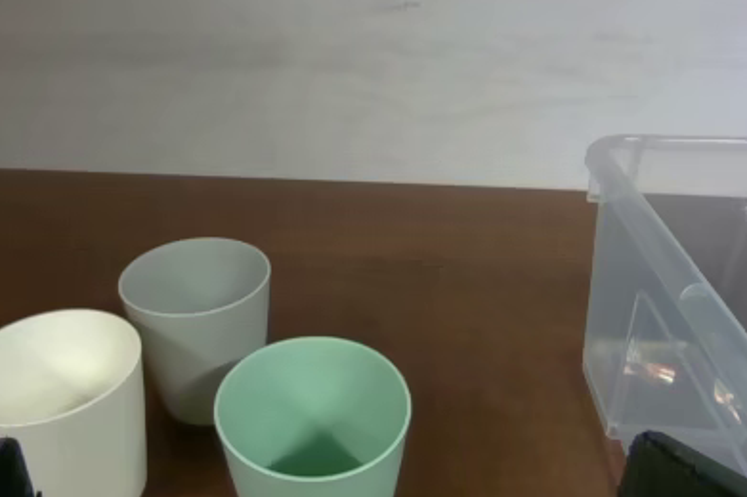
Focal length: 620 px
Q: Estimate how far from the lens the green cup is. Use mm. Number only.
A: 287
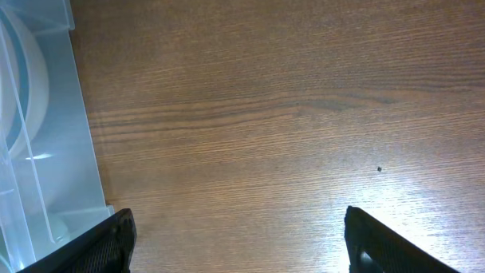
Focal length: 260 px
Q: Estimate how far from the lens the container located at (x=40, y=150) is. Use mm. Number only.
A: 300
